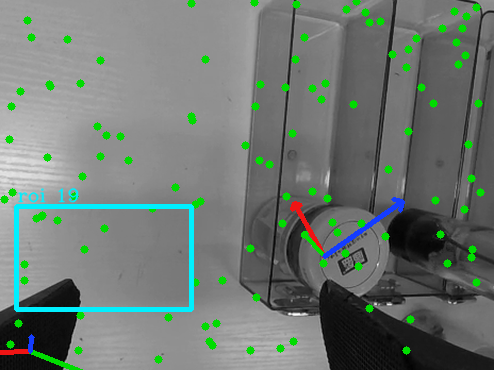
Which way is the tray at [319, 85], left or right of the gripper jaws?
right

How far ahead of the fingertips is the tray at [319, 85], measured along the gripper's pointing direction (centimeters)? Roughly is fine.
24

